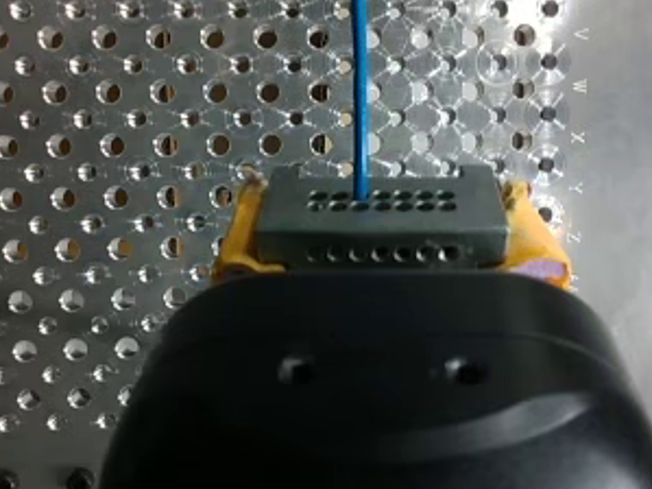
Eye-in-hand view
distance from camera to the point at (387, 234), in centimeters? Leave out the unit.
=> 11.0
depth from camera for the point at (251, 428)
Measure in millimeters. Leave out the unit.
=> 67
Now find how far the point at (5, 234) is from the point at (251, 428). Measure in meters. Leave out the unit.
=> 0.228
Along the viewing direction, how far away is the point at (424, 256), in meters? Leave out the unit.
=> 0.112
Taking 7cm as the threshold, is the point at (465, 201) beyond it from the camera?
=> yes
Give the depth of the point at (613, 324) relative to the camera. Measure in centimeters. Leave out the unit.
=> 26.8
